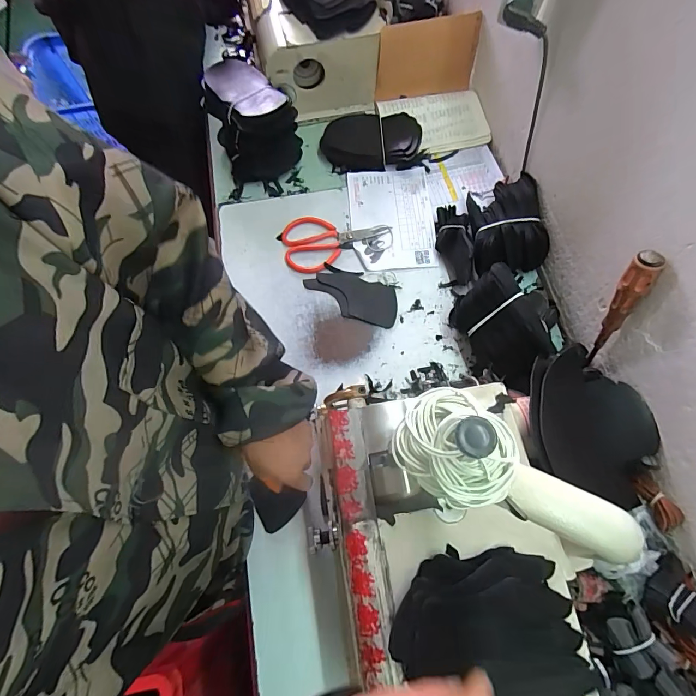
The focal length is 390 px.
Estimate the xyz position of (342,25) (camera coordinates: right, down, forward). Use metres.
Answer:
(-0.008, -0.547, 0.655)

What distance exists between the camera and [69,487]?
0.220 m

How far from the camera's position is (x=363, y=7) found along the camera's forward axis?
0.637m

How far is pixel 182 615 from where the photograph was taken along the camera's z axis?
0.376 meters

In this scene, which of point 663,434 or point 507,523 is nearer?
point 507,523

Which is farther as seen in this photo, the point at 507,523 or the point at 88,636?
the point at 507,523

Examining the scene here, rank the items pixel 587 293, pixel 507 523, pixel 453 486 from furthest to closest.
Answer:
pixel 587 293 → pixel 507 523 → pixel 453 486

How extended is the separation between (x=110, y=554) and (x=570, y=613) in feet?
1.338

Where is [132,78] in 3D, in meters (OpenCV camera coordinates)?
(-0.425, -0.533, 0.782)

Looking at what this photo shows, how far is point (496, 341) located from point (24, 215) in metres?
0.508

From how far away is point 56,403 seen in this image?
225 millimetres

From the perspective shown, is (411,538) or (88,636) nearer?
(88,636)

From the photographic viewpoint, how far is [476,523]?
0.400 metres

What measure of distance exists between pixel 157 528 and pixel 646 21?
70.0 centimetres

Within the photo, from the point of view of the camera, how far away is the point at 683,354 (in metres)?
0.409

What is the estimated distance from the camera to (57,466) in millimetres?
216

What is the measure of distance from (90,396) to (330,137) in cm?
64.3

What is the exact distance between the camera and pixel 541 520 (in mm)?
301

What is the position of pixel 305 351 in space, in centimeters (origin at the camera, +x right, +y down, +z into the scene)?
(-6.6, 0.6, 62.0)

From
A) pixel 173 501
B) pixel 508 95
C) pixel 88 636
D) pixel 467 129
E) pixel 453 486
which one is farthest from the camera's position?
pixel 467 129

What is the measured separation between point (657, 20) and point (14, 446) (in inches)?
27.07

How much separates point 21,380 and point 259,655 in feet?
1.543

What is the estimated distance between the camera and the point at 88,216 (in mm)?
261
